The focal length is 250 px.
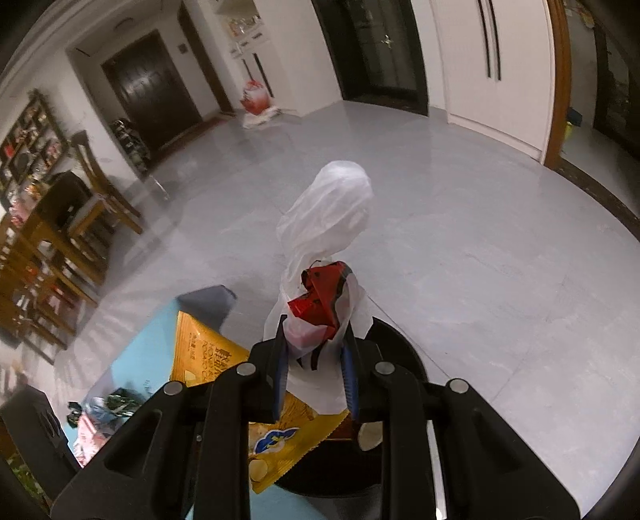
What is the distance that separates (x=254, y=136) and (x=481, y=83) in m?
1.75

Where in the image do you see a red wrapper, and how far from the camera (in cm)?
[320,296], 10.9 cm

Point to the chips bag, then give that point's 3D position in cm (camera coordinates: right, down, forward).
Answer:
(204, 355), at (-8.5, 7.1, 16.2)

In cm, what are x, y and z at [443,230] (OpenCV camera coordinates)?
(42.3, -10.5, 75.4)

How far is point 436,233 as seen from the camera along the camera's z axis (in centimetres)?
75.3

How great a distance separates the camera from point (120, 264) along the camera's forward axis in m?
1.28

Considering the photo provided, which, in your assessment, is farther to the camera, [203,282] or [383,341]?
[203,282]

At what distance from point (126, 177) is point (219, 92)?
1941mm

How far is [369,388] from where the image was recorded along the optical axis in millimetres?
75

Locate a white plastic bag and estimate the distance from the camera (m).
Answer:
[328, 208], 0.107 m

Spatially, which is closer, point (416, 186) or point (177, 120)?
point (416, 186)

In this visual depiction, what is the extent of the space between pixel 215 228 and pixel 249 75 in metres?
1.97

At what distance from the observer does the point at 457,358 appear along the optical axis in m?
0.50

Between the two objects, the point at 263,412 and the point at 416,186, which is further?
the point at 416,186

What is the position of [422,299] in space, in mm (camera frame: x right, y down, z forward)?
(289, 105, 632)

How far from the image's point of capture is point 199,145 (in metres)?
2.38

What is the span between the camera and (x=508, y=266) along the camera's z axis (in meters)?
0.60

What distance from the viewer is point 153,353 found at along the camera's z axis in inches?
14.25

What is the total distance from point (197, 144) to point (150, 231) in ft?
5.25

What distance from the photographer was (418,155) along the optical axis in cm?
106.0
